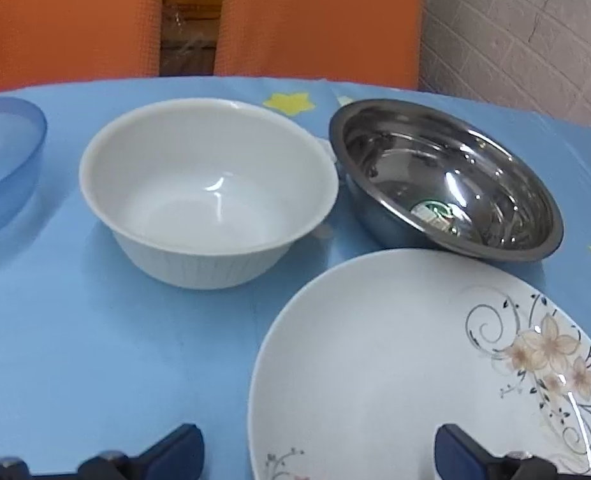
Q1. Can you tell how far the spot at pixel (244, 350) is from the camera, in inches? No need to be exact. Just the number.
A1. 8

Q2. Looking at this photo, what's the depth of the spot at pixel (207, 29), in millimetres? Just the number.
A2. 944

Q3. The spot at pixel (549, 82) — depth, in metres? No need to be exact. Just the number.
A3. 0.70

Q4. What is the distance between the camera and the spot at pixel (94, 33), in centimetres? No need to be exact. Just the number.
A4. 63

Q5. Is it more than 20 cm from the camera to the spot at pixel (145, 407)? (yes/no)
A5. no

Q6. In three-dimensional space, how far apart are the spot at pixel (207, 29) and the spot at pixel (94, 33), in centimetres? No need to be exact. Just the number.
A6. 36

